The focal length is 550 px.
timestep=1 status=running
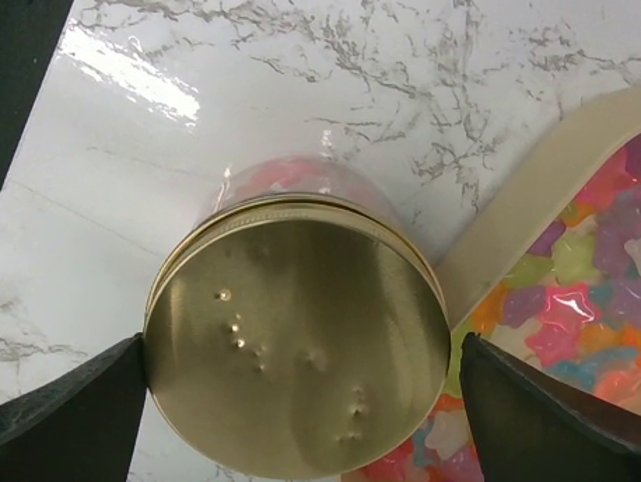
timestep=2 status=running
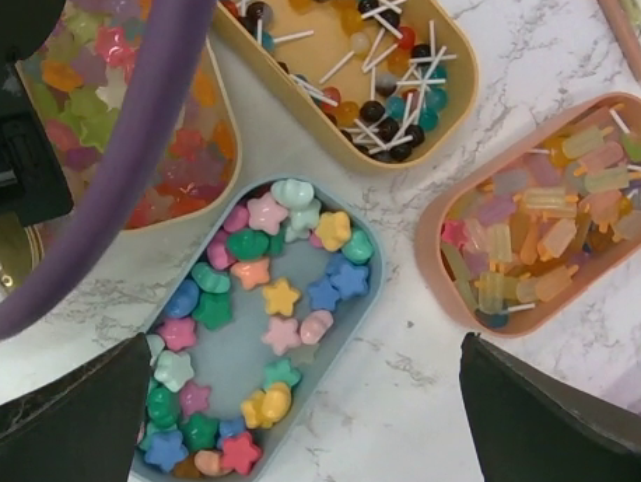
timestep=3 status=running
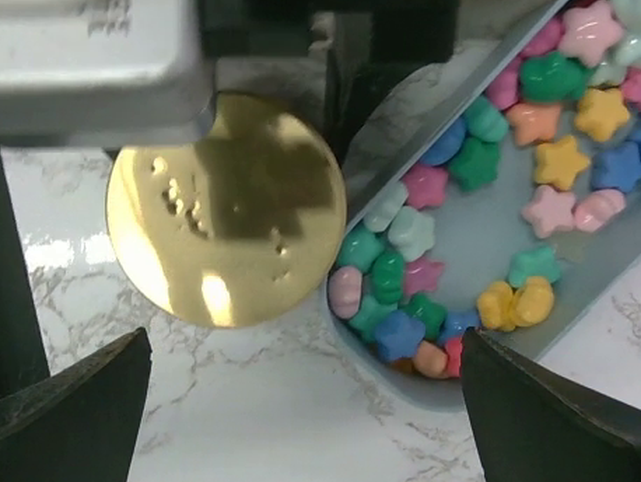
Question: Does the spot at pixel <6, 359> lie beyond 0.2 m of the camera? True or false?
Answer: true

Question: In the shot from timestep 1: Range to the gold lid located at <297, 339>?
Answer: Roughly 0.134 m from the viewpoint.

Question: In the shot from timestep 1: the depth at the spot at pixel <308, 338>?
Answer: The camera is 0.134 m from the spot at pixel <308, 338>.

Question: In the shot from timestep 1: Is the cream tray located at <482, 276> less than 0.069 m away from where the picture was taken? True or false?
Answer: false

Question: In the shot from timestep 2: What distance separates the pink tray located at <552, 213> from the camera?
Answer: Its depth is about 0.383 m.

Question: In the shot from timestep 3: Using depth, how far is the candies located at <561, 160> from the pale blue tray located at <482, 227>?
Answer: Close to 0.045 m.

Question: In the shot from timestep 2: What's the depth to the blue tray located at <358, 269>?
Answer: I'd say 0.328 m.

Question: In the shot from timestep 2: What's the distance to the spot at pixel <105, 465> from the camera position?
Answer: 0.114 m or so.

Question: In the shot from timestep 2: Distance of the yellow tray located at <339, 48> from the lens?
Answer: 0.357 m.

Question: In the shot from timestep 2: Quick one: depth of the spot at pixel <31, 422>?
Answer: Close to 0.088 m.

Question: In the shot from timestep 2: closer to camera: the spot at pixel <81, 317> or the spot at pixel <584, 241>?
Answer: The spot at pixel <81, 317>, by the look of it.

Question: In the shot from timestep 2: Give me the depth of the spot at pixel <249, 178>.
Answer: Somewhere near 0.346 m.

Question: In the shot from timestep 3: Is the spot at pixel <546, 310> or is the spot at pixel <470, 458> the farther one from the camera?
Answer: It would be the spot at pixel <470, 458>.

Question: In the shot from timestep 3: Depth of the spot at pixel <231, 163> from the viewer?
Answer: The depth is 0.189 m.

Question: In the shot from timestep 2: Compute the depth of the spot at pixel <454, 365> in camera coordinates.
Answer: Estimated at 0.381 m.

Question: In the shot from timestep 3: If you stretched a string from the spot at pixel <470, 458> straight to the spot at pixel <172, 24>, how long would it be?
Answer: Approximately 0.279 m.

